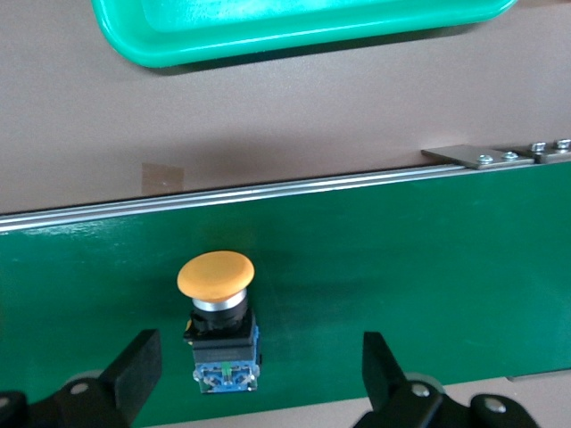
Input: Quick one: in the hand's frame, is the tray at (x=163, y=33) up or down from the tool line, and how far, in cm? Answer in JSON. Count up as positive.
Output: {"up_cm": 16.6}
Input: Along the gripper's forward direction, how far do the fingertips have left to the tray at (x=163, y=33), in cm? Answer in JSON.
Output: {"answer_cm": 7.0}
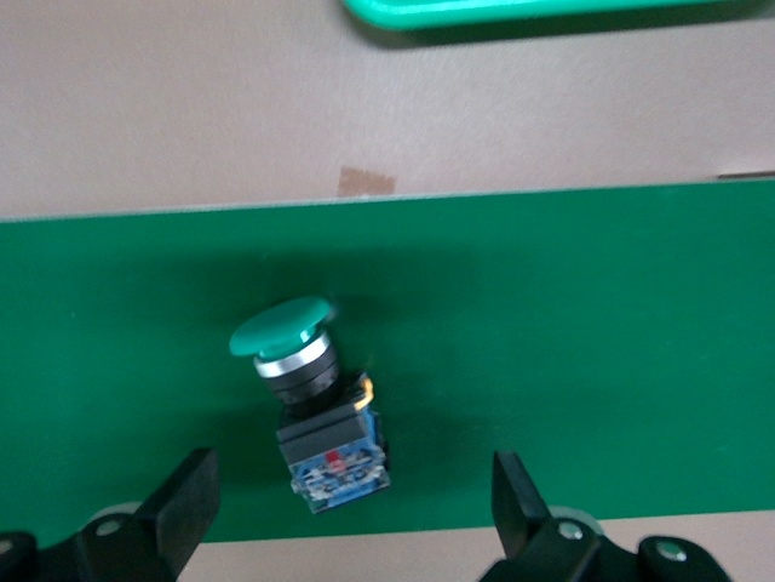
Input: Quick one: in the hand's frame, is the green-capped button at (x=281, y=330) up or down from the tool line, and how far, in cm? Answer in JSON. Use signs: + is up.
Output: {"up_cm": 4.5}
Input: Along the gripper's forward direction, how far do the fingertips have left to the green-capped button at (x=281, y=330), in cm? Answer in JSON.
Output: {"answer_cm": 1.2}
